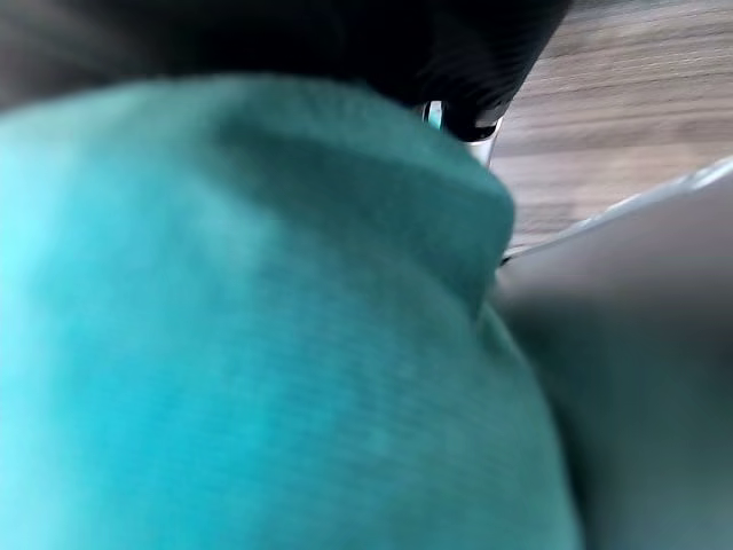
What is the distance between pixel (438, 303) and pixel (617, 464), measured point to point in centimeters?
=> 4.0 cm
is pixel (706, 291) more distant from the lens than pixel (440, 528)
=> yes
If I drew a straight line from pixel (58, 190) to pixel (706, 291), how long would it be in centimeters?
=> 10.9 cm
Where along the depth axis is pixel (111, 193), counting from the camera in centimeters?
=> 4.6 cm
